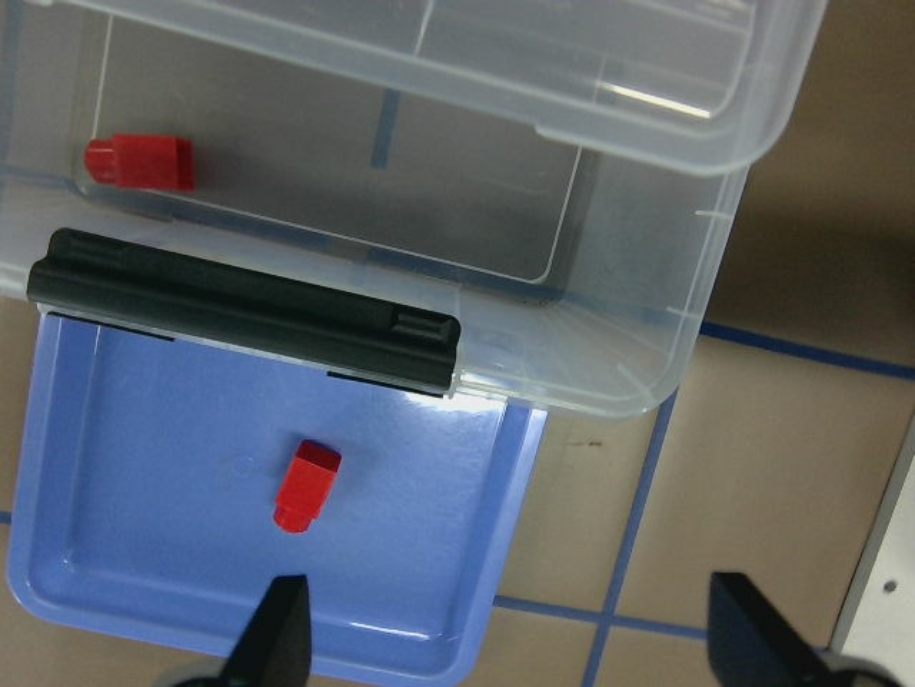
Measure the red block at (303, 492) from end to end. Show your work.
Real size ≈ 6.2 cm
Edges: (287, 529), (323, 447)
Size in pixels = √((323 − 287)² + (529 − 447)²) = 90 px
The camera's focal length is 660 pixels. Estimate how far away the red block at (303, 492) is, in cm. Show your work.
Distance from the camera = focal length × real size / size in pixels = 660 × 6.2 / 90 = 45.5 cm
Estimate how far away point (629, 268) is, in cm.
37.3
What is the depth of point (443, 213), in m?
0.443
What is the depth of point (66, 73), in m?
0.411
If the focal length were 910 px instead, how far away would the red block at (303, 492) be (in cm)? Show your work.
Distance from the camera = focal length × real size / size in pixels = 910 × 6.2 / 90 = 62.7 cm
